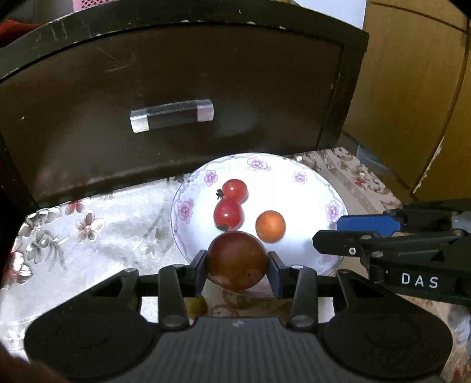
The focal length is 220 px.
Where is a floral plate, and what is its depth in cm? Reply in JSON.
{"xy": [330, 191], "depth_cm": 23.7}
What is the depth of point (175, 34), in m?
0.16
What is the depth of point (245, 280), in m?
0.13
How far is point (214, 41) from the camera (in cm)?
17.9
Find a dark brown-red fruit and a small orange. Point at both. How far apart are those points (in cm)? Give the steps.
Dark brown-red fruit: at (237, 259), depth ~ 12.5 cm
Small orange: at (270, 226), depth ~ 21.0 cm
Offset in the image plane ~ 3.4 cm
Depth offset = 21.0 - 12.5 = 8.5 cm
Straight-line distance = sqrt(offset in the image plane**2 + depth offset**2) = sqrt(3.4**2 + 8.5**2) = 9.2 cm
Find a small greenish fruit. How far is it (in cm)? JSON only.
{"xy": [196, 306], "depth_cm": 16.1}
